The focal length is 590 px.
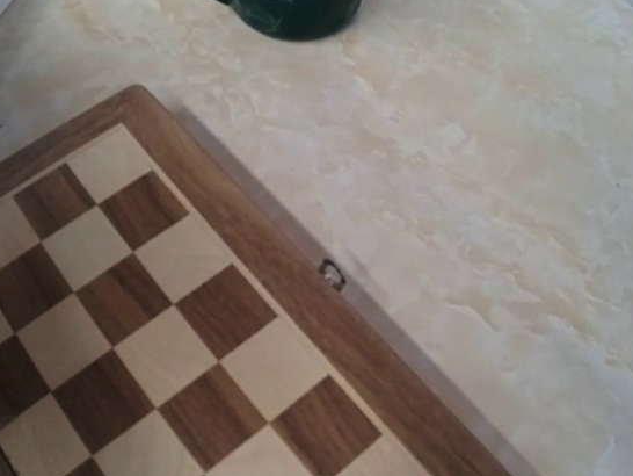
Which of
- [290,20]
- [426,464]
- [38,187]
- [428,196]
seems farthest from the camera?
[290,20]

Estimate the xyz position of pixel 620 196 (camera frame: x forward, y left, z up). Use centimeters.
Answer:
(30.2, -16.5, 2.3)

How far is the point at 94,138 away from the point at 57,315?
0.091 m

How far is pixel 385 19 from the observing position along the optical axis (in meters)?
0.357

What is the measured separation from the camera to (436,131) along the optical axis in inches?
12.41

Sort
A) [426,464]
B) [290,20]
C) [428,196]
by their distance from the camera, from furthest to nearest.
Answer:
[290,20], [428,196], [426,464]

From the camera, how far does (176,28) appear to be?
345 mm

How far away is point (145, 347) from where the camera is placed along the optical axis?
22.3 cm

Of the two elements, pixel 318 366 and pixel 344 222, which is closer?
pixel 318 366

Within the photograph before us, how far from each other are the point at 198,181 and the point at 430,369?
0.132 meters

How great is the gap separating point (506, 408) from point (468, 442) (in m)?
0.040

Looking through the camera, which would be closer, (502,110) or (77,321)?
(77,321)

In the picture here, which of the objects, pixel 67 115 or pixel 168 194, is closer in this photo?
pixel 168 194

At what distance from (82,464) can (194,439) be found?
0.043m

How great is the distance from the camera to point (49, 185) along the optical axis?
257mm

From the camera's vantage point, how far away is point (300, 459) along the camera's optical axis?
20.7 centimetres

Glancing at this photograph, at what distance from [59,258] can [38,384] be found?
0.182ft

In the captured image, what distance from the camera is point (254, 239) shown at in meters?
0.250

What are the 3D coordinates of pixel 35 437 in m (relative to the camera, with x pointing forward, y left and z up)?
(0.203, 0.106, -0.075)

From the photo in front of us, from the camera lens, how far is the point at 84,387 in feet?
0.701

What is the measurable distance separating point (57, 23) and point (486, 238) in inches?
11.38

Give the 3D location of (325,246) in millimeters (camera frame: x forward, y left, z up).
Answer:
(278, -4, -4)

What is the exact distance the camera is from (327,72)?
0.332 meters
